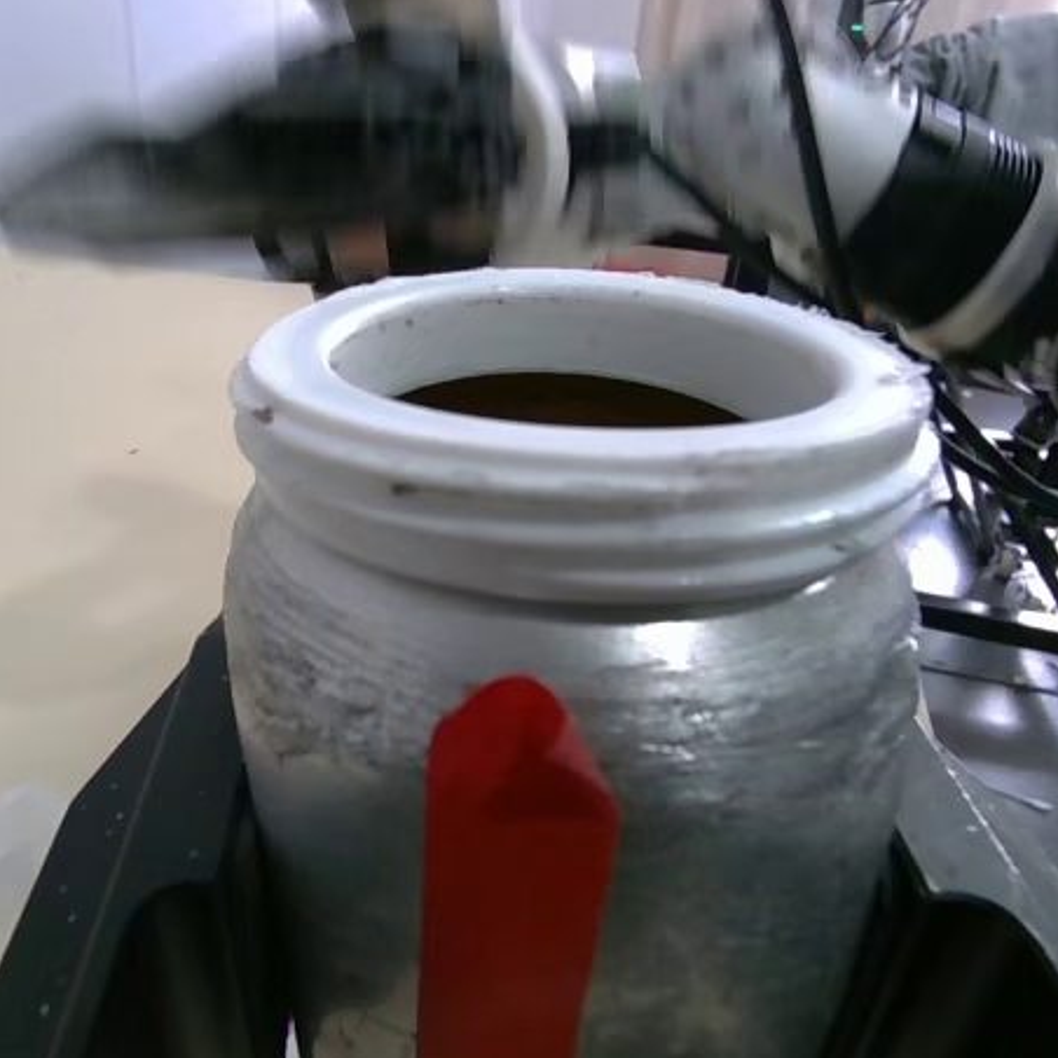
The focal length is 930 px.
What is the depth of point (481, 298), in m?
0.073
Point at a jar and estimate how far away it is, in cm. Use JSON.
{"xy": [701, 584], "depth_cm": 5.4}
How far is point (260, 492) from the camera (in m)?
0.061
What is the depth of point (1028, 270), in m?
0.258
